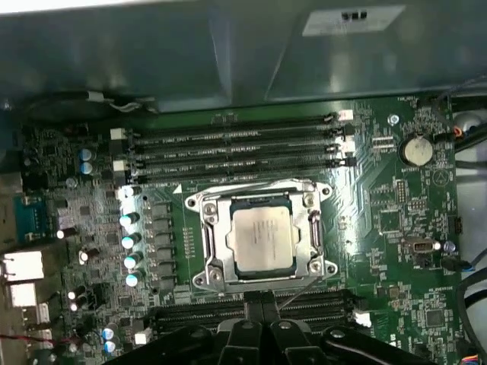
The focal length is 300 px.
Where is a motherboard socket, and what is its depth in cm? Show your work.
Pixel: (209, 252)
Edge pixels: (202, 240), (322, 232)
Apparent size = sqrt((322 - 202)^2 + (240 - 232)^2) = 120 px
Physical size ≈ 8.2 cm
Distance from the camera = focal length * physical size / apparent size = 300 * 8.2 / 120 = 20.5 cm
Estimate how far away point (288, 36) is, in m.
0.110
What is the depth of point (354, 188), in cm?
21.3
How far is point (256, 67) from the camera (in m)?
0.137
